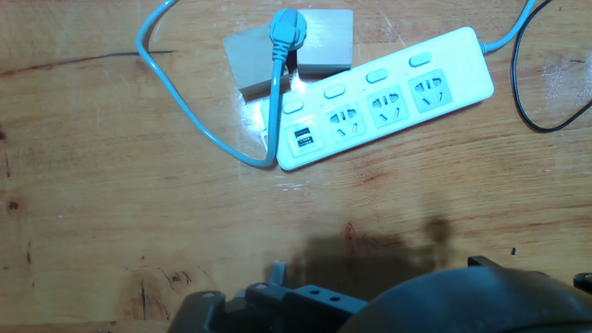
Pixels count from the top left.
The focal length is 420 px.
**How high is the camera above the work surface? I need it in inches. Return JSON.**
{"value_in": 16.8}

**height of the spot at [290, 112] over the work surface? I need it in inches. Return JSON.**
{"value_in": 1.2}

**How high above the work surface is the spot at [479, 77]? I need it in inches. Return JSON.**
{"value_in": 1.2}

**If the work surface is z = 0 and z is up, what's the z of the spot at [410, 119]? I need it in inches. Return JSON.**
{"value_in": 1.1}

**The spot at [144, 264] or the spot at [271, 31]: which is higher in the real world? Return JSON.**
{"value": "spot at [271, 31]"}

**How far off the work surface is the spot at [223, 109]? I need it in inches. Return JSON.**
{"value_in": 0.0}

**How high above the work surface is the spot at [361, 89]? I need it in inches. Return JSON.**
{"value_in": 1.1}

